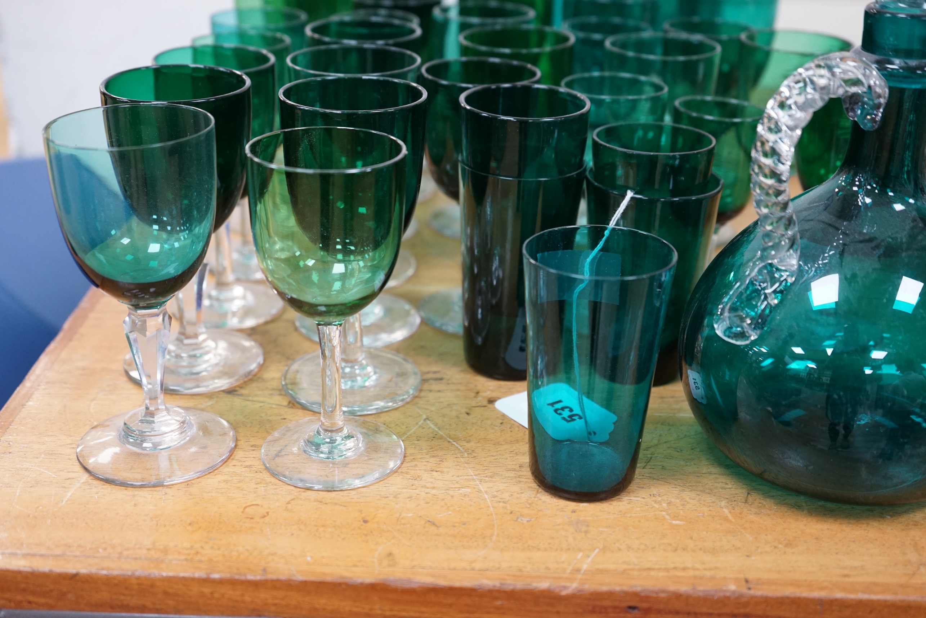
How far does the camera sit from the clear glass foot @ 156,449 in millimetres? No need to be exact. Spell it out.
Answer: five hundred forty-seven millimetres
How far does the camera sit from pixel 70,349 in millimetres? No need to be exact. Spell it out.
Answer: six hundred nineteen millimetres
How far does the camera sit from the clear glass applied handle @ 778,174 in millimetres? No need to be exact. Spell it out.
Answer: four hundred seventy-nine millimetres
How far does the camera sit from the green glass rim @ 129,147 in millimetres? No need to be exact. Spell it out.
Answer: four hundred ninety-six millimetres
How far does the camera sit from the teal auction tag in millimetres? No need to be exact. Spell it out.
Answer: five hundred sixteen millimetres
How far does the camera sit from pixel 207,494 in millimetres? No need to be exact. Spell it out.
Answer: five hundred nineteen millimetres
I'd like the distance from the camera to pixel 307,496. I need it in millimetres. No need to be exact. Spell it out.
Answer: five hundred nineteen millimetres
